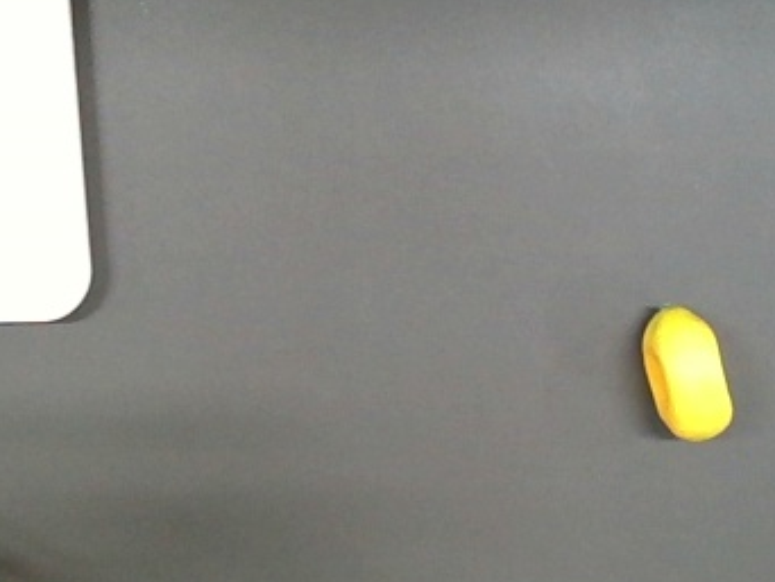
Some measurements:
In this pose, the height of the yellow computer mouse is 5.0 cm.
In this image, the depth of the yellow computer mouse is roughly 53.5 cm.
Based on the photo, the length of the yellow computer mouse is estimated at 8.7 cm.
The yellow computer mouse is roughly 4.5 cm across.
